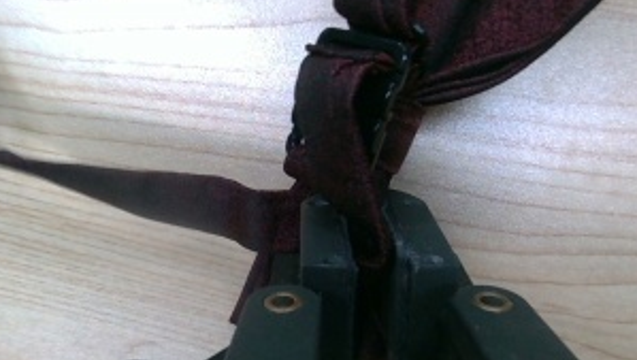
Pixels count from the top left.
Estimate how far the strap seen at (30, 169) lies from the spot at (54, 282) in the physical scene. (in mm) Number only. It may not be in the frame, in which case answer "n/a".
=> 30
If I drew a straight line from the spot at (516, 143) to the spot at (182, 148), how long would it be, in mm? Number only.
=> 80
